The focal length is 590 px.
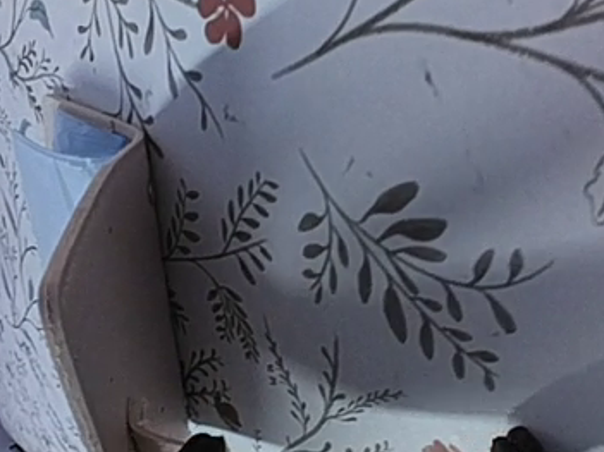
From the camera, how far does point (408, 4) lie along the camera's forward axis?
0.09 meters

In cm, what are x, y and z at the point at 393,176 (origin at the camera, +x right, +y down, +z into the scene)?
(1.5, -0.8, 9.8)

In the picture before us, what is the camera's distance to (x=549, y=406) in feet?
0.29

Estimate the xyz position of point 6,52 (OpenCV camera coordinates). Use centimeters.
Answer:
(-13.9, -7.7, 24.1)

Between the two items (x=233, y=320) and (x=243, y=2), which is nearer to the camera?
(x=243, y=2)

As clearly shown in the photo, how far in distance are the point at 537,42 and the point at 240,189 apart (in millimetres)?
77

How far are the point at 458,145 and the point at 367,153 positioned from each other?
19 mm

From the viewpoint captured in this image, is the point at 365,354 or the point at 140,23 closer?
the point at 365,354

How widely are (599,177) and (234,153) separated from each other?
3.14 inches

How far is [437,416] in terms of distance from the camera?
0.354ft

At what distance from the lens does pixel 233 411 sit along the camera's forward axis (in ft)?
0.55

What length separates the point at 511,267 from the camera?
8.6 cm

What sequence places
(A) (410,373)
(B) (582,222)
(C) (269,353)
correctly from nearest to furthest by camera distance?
1. (B) (582,222)
2. (A) (410,373)
3. (C) (269,353)

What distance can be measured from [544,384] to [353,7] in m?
0.07

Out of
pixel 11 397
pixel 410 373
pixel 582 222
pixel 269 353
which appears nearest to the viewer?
pixel 582 222

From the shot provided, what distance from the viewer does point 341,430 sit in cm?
13.2

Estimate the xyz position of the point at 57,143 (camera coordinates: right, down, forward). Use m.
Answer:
(-0.086, -0.027, 0.193)

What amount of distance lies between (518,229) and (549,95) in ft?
0.07

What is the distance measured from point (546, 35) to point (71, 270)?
0.09 meters

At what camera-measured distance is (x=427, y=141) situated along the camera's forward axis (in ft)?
0.30

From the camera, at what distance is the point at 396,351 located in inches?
4.34

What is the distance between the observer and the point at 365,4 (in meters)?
0.09

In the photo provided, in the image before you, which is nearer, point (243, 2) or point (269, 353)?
point (243, 2)
